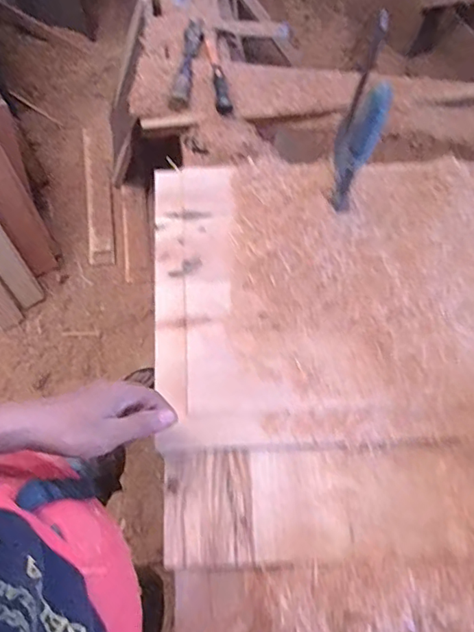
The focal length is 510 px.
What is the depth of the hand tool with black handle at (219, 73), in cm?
100.4
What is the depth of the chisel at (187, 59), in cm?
103.3
